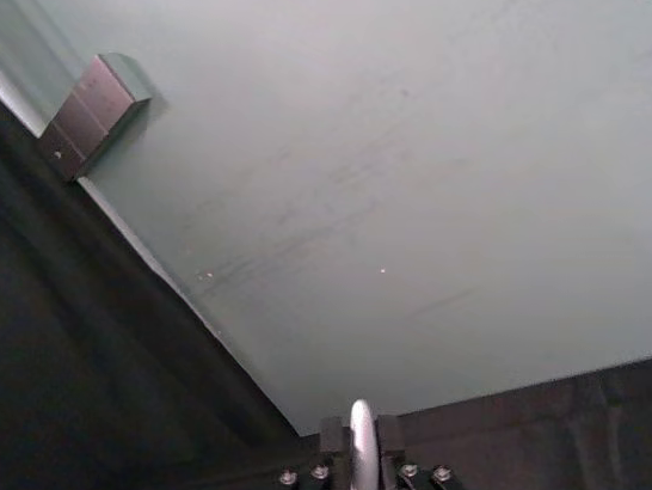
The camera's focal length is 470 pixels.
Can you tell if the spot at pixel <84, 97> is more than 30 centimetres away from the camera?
Yes
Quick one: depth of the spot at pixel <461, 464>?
36.0 centimetres
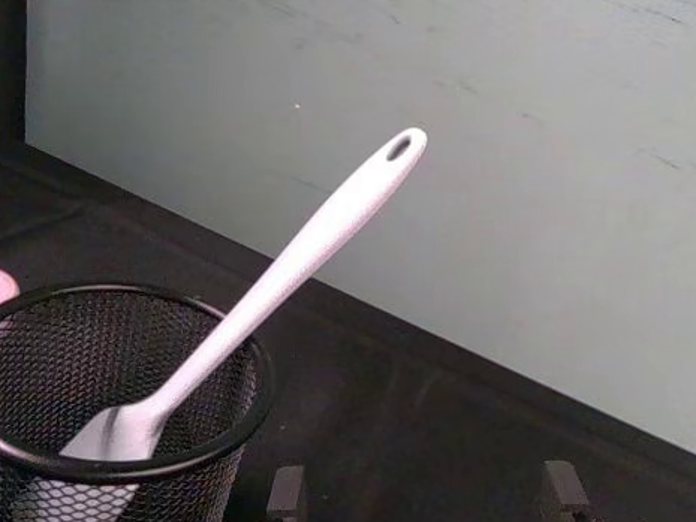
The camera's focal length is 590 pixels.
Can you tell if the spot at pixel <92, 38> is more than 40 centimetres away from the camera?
Yes
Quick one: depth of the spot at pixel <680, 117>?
59.6 centimetres
